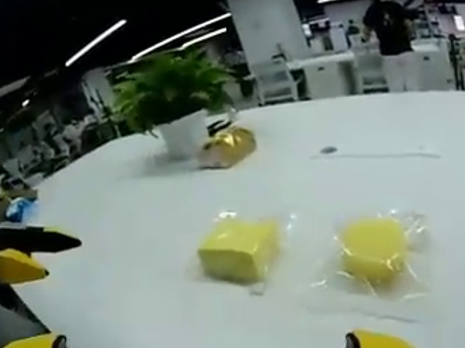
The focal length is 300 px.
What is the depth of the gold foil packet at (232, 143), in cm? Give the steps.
Actual size ≈ 16.1 cm
Endpoints: (200, 163), (252, 132)
Size in pixels = sqrt((252 - 200)^2 + (163 - 132)^2) = 61 px
Depth = focal length * actual size / size in pixels = 300 * 16.1 / 61 = 79.2 cm
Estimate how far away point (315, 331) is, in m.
0.25
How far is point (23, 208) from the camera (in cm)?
105.9
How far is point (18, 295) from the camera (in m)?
0.50
